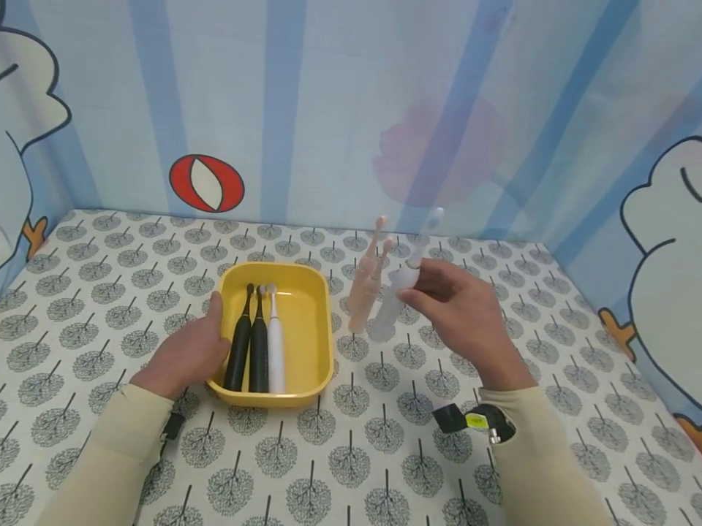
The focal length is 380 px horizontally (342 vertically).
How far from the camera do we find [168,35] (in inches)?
20.20

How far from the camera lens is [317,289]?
24.71 inches

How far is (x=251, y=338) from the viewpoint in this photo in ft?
1.746

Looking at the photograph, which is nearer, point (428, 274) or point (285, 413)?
point (428, 274)

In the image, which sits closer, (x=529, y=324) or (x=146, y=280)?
(x=146, y=280)

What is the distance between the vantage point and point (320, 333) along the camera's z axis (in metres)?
0.573

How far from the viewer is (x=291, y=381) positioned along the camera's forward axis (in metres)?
0.498

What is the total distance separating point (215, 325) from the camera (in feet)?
1.489

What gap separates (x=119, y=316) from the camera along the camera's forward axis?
0.533 m

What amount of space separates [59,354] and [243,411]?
10.43 inches

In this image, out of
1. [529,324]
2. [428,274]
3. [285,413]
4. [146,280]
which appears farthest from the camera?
[529,324]

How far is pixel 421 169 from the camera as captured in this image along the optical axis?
0.719m

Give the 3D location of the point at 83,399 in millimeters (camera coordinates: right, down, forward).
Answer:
(-332, 188, 436)

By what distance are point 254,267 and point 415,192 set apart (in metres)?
0.359

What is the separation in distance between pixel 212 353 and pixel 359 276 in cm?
24.1

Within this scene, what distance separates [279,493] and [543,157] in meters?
0.716

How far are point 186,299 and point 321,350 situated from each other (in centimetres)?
23.5

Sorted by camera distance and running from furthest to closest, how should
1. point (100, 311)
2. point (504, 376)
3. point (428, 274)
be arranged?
point (100, 311) → point (428, 274) → point (504, 376)

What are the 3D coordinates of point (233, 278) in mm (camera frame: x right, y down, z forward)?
(-184, 27, 575)

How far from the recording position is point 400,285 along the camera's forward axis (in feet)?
1.395

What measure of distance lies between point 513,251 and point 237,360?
63.2cm

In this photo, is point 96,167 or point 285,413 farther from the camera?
point 96,167

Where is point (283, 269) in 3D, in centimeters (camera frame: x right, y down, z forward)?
(-11.3, 1.3, 62.3)
